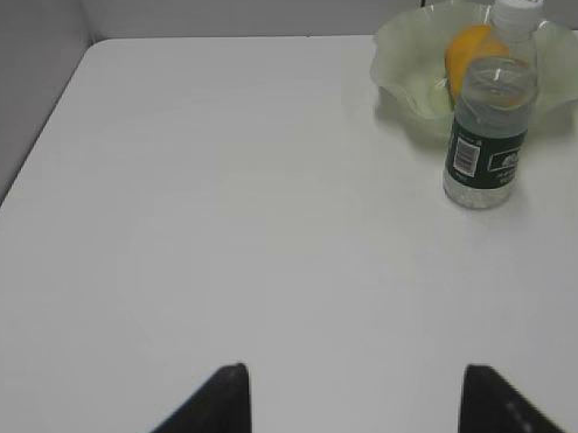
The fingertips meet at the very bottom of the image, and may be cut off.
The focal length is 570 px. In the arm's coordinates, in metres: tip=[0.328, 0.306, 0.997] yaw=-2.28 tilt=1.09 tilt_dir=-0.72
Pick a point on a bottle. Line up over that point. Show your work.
Bottle: at (492, 123)
Going straight down, the gripper lands: below the image
Offset right in the image ≈ 0.109 m
Offset up in the image ≈ 0.301 m
Image right, in the arm's axes = (cos(yaw), sin(yaw)) = (cos(-2.28), sin(-2.28)) = (-0.651, -0.759)
Image up, in the arm's axes = (-sin(yaw), cos(yaw)) = (0.759, -0.651)
Move = offset right × image right + offset up × image up = 0.109 × (-0.651, -0.759) + 0.301 × (0.759, -0.651) = (0.157, -0.279) m
New position = tip + move = (0.328, 0.306) + (0.157, -0.279) = (0.485, 0.027) m
Length of the move = √(0.157² + (-0.279)²) = 0.320 m
Lined up already (within 0.02 m)? 0.320 ≥ 0.02, so no
